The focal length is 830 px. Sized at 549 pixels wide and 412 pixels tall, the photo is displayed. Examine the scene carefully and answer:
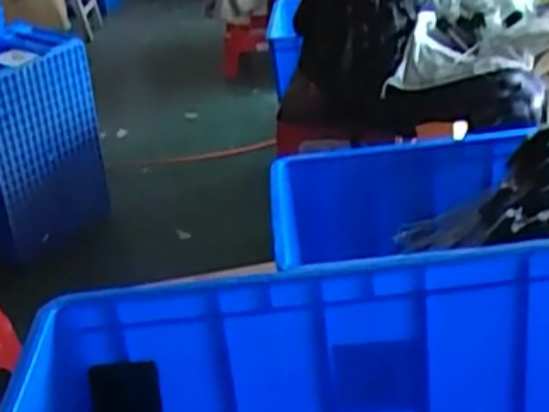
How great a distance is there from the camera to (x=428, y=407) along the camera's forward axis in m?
0.973

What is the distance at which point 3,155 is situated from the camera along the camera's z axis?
252.2 centimetres

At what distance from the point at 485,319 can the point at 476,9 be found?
1380mm

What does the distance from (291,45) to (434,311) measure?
4.894 feet

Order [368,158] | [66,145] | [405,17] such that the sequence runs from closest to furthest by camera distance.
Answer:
[368,158] → [405,17] → [66,145]

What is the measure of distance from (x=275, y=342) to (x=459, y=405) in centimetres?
23.5

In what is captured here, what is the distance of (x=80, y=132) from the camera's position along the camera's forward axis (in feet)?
9.078

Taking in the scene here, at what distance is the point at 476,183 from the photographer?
1.626 meters

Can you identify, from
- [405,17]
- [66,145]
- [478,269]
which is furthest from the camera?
[66,145]

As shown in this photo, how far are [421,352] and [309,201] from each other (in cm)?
81.8

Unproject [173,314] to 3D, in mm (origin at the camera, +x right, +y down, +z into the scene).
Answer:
(-113, 121, 921)

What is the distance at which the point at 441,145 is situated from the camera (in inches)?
63.47

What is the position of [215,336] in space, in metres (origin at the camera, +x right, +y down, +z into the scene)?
(-0.067, 0.149, 0.939)

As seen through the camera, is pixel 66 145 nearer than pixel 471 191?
No

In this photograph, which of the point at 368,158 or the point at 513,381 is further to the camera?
the point at 368,158

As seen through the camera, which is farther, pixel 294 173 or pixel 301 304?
pixel 294 173

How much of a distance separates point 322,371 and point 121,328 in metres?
0.237

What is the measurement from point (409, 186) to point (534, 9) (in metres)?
0.676

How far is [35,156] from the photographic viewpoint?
104.66 inches

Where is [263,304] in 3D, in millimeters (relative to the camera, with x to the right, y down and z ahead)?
(-13, 110, 918)

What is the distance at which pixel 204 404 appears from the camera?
98.1 cm

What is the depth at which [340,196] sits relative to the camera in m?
1.708

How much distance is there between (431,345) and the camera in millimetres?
938
